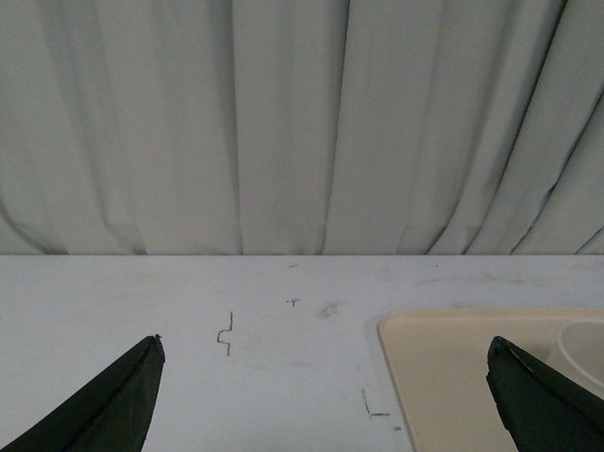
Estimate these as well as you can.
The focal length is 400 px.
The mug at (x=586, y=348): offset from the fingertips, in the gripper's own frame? 0.275 m right, 0.196 m down and 0.196 m forward.
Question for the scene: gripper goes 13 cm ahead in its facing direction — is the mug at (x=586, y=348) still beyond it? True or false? True.
